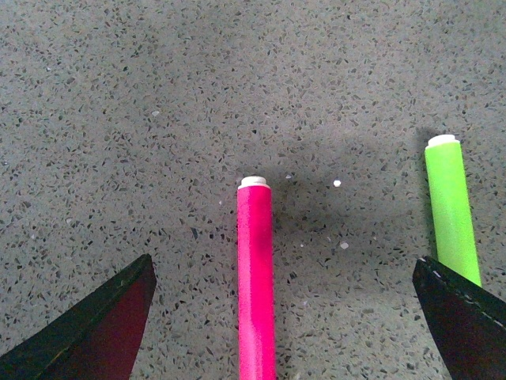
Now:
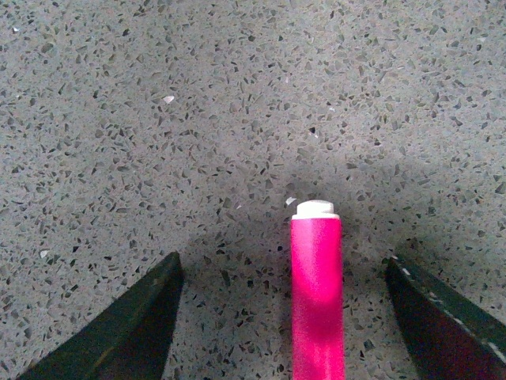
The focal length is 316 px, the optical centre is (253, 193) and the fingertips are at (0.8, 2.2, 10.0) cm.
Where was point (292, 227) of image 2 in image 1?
[238, 195]
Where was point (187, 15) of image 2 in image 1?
[168, 55]
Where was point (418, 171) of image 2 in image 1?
[328, 157]
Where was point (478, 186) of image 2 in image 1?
[369, 166]
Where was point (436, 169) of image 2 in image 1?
[340, 155]
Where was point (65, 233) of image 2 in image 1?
[84, 206]
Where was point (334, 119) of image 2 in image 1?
[269, 123]
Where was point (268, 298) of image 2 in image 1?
[223, 245]
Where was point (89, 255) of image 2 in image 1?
[100, 220]
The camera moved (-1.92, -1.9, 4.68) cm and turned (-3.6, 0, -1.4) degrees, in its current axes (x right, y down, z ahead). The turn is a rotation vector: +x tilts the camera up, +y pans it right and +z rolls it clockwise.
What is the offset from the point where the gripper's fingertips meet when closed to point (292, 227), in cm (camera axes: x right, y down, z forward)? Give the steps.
Same point in image 1: (238, 195)
Lens distortion: small
Corrected for the turn = (238, 195) rotated by (3.6, 0, 1.4) degrees = (238, 175)
Disparity in x = 238 - 292 = -54 px
Pixels from centre = 238 - 253 = -15 px
Depth = (focal length · move right - pixels from centre · move ahead) / disparity = (316 · (-1.92) - (-15) · 4.68) / (-54) = (-606.72 - (-70.2)) / (-54) = -536.52 / (-54) = 9.9 cm
Right of the camera = (x - centre x) · depth / focal length = (292 - 253) · 9.9 / 316 = 1.2 cm
Down from the camera = (y - centre y) · depth / focal length = (227 - 193) · 9.9 / 316 = 1.1 cm
Offset = (right, down, depth) - fingertips = (1.2, 1.1, 9.9) - (0.8, 2.2, 10.0) = (0.4, -1.1, -0.1) cm
Would the fingertips close on that exact spot? maybe
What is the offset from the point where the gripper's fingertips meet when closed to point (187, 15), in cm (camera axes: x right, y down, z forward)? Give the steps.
Same point in image 1: (168, 55)
Lens distortion: small
Corrected for the turn = (168, 55) rotated by (3.6, 0, 1.4) degrees = (169, 29)
Disparity in x = 169 - 187 = -18 px
Pixels from centre = 169 - 253 = -84 px
Depth = (focal length · move right - pixels from centre · move ahead) / disparity = (316 · (-1.92) - (-84) · 4.68) / (-18) = (-606.72 - (-393.12)) / (-18) = -213.6 / (-18) = 11.9 cm
Right of the camera = (x - centre x) · depth / focal length = (187 - 253) · 11.9 / 316 = -2.5 cm
Down from the camera = (y - centre y) · depth / focal length = (15 - 193) · 11.9 / 316 = -6.7 cm
Offset = (right, down, depth) - fingertips = (-2.5, -6.7, 11.9) - (0.8, 2.2, 10.0) = (-3.3, -8.9, 1.9) cm
Would the fingertips close on that exact spot? no
